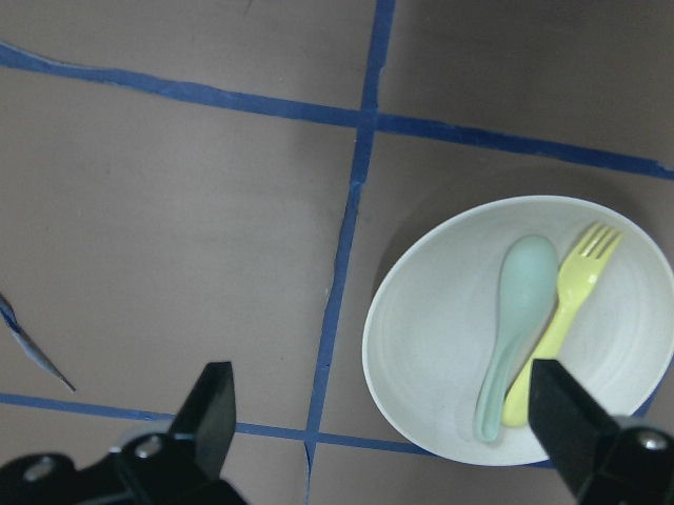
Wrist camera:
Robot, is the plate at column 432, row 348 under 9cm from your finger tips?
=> no
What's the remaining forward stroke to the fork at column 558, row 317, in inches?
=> 6.1in or so.
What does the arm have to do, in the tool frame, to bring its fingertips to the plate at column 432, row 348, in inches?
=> It's 1.8in right, 2.6in down and 6.8in forward.
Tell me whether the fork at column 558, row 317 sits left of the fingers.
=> no
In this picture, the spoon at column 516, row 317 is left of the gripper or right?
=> It's right for the spoon at column 516, row 317.
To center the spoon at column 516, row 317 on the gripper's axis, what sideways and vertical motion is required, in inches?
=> Go 3.8in right and 1.5in down.
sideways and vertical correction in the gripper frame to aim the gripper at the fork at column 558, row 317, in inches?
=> Shift 4.8in right and 1.4in down.
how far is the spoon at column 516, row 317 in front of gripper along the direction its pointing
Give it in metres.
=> 0.157m ahead.
